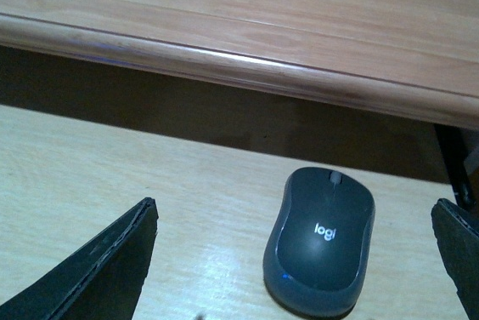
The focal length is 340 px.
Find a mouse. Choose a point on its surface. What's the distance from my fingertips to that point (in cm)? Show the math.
Where the fingertips would meet: pixel (290, 211), depth: about 10.0 cm
Mouse: pixel (321, 239), depth: about 17.6 cm
Ahead = object depth - fingertip depth = 17.6 - 10.0 = 7.6 cm
Right of the fingertips: about 2.2 cm
Down from the fingertips: about 3.2 cm
Distance = sqrt(ahead^2 + right^2 + down^2) = sqrt(7.6^2 + 2.2^2 + 3.2^2) = 8.5 cm
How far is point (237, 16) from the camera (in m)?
0.25
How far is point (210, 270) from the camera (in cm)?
19.2
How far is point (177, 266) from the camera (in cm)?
19.2
